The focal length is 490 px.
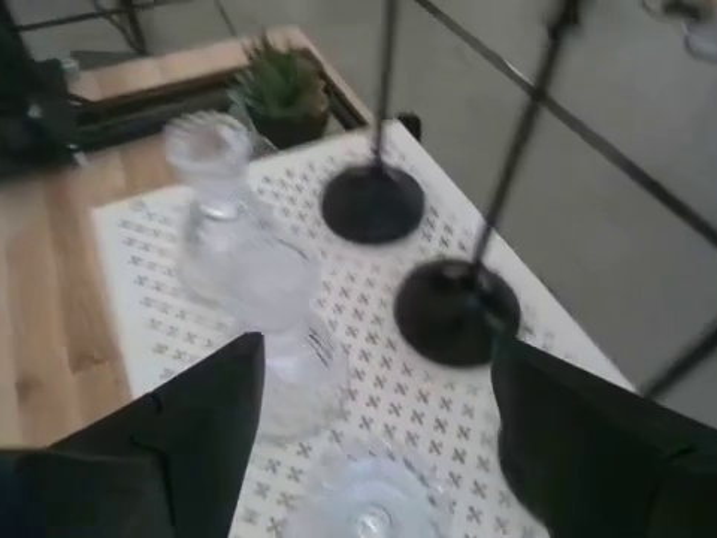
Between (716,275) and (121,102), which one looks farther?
(716,275)

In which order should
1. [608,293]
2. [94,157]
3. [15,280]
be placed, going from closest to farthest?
[15,280] → [94,157] → [608,293]

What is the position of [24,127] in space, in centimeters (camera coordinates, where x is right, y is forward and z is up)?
(-36.8, 51.5, 15.6)

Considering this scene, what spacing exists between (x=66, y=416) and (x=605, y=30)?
2.86 m

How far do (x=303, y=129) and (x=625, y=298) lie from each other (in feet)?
4.39

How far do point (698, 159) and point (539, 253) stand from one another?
33.30 inches

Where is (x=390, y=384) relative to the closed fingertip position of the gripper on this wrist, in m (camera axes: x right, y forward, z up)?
(0.011, 0.135, -0.039)

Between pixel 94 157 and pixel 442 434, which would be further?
pixel 94 157

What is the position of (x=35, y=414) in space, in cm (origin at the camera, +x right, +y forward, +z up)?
(-26.0, 37.5, -11.7)

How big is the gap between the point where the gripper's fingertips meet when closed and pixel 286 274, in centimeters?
7.6

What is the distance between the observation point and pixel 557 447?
0.266 feet

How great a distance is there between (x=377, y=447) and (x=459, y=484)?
39mm

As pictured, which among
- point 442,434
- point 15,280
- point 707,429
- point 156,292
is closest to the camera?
point 707,429

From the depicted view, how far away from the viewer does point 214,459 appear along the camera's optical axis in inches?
2.94

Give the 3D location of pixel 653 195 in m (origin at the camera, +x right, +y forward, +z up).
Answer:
(1.054, 1.787, 0.265)

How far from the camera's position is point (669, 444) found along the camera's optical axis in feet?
0.21

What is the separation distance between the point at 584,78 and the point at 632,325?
1.28 meters

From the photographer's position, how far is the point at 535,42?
2.40 m

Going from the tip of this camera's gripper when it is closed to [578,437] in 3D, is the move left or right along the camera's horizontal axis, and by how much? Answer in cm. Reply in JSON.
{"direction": "right", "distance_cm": 2.9}

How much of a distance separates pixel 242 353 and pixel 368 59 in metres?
2.38

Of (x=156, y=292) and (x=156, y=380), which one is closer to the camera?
(x=156, y=380)

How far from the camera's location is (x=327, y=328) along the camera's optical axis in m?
0.26

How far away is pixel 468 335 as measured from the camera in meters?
0.25

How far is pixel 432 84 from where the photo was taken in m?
2.15

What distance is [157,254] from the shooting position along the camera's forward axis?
0.29 metres

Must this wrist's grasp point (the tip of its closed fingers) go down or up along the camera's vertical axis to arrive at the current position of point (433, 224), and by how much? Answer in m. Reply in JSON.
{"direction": "up", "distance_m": 0.047}

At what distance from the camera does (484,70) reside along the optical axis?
222.4 cm
